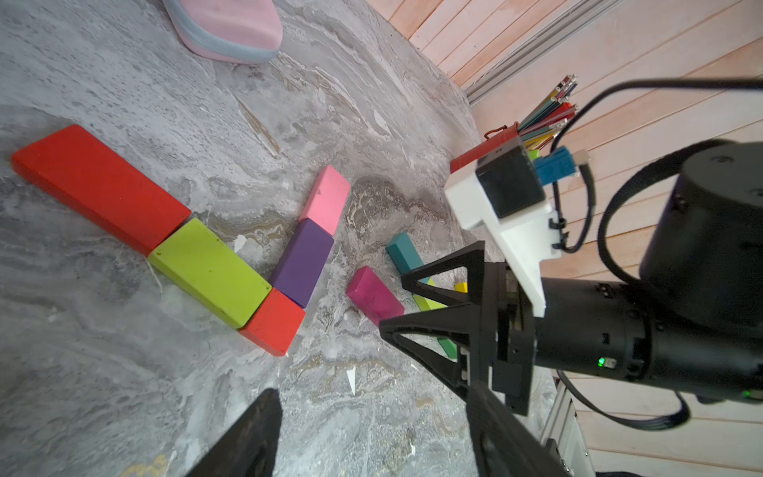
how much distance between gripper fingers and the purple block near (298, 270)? ~4.5 inches
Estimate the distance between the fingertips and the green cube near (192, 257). ~4.8 inches
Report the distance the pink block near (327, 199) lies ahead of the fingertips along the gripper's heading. ~6.3 inches
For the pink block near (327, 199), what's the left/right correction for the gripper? 1.6 inches left
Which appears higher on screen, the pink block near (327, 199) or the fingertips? the pink block near (327, 199)
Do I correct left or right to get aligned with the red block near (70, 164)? left
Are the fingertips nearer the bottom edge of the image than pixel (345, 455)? nope
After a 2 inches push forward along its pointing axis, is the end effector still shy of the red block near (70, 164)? yep
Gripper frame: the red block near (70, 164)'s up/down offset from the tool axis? 2.5 inches up
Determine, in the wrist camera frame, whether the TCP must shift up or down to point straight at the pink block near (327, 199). up
